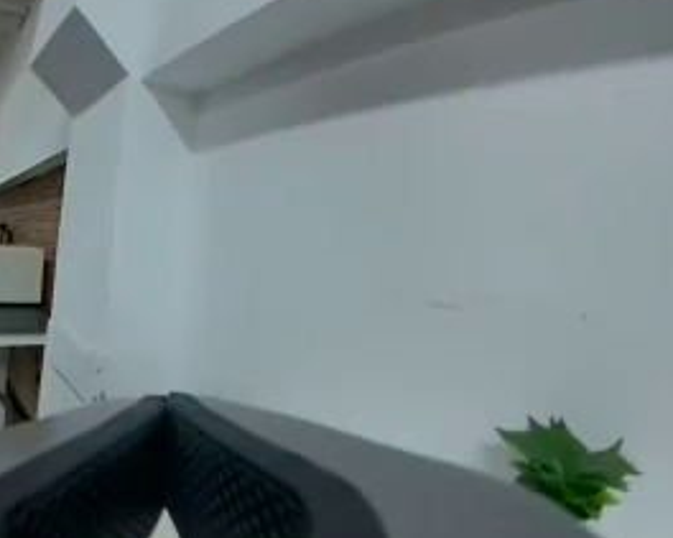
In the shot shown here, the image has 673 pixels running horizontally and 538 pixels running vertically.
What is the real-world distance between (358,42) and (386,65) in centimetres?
7.2

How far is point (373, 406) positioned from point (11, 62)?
10.289 feet

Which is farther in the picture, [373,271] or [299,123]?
[299,123]

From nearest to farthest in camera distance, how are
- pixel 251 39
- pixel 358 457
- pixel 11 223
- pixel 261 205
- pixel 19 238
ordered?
pixel 358 457, pixel 251 39, pixel 261 205, pixel 19 238, pixel 11 223

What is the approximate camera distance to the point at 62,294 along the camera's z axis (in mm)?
850

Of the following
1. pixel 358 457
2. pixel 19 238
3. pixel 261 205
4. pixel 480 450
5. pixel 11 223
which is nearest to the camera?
pixel 358 457

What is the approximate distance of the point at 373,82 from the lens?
1.970 feet

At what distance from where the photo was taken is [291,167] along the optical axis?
27.14 inches

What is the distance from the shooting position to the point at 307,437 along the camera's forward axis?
0.097 metres

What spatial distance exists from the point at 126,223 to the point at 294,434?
29.82 inches

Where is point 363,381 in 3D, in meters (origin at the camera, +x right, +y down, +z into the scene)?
(0.045, 0.168, 0.615)

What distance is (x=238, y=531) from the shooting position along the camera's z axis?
3.23 inches

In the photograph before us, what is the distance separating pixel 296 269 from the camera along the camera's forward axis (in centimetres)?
68.3

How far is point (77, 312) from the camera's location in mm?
784

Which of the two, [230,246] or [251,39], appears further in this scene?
[230,246]

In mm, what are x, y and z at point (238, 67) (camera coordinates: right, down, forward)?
(-176, -412, 710)

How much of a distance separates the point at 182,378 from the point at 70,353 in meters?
0.278

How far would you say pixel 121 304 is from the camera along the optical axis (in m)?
0.720

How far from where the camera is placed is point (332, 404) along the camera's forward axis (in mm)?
641

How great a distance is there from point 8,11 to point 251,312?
2834 millimetres

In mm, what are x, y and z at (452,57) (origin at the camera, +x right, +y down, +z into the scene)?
(184, -288, 534)

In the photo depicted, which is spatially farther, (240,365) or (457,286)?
(240,365)

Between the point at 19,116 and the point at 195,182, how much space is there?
68.22 inches
